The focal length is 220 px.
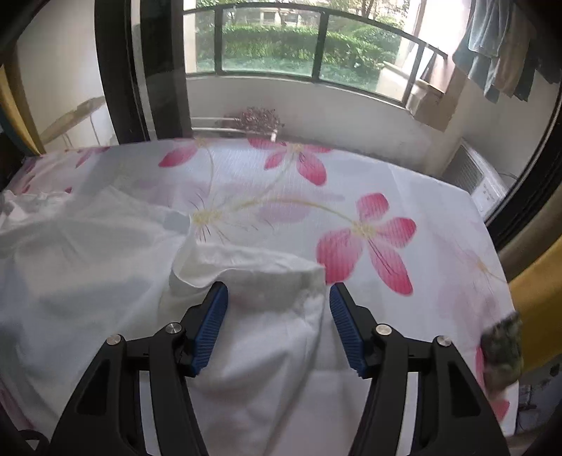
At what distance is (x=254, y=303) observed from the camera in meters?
0.126

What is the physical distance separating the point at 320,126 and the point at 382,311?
61.68 inches

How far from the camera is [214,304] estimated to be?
0.099 meters

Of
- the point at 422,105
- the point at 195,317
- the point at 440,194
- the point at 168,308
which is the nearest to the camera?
the point at 195,317

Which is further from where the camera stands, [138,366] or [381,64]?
[381,64]

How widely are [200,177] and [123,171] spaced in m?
0.119

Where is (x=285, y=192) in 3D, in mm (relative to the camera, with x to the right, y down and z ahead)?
(5, -38, 195)

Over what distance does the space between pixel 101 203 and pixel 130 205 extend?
0.164 feet

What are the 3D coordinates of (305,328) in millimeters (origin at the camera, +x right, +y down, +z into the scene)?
(15, 55, 118)

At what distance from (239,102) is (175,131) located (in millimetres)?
1328

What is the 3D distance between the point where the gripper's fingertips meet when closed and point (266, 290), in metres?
0.009

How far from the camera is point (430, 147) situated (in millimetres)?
1310

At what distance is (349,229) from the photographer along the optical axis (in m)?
0.172

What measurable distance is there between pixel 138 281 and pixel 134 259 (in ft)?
0.071

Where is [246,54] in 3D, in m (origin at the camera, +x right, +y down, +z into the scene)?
(-0.232, -1.285, 1.147)

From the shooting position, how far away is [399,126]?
50.31 inches

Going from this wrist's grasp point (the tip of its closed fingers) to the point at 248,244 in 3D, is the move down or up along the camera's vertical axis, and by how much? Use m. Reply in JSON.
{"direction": "up", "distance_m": 0.029}

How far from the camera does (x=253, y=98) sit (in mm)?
1327

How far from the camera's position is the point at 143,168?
216 mm

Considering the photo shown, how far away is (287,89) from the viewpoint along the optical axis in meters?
1.254

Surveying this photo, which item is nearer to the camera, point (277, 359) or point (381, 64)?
point (277, 359)

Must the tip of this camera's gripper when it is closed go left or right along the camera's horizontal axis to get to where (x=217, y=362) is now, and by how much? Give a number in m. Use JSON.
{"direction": "left", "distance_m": 0.035}

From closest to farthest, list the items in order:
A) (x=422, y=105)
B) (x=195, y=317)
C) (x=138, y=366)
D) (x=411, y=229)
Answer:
1. (x=138, y=366)
2. (x=195, y=317)
3. (x=411, y=229)
4. (x=422, y=105)

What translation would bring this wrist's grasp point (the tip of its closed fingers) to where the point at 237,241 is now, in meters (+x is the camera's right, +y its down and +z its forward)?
(-0.032, -0.031, 0.032)

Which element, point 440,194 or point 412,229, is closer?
point 412,229

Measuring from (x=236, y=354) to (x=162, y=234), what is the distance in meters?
0.114

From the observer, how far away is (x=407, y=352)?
62 millimetres
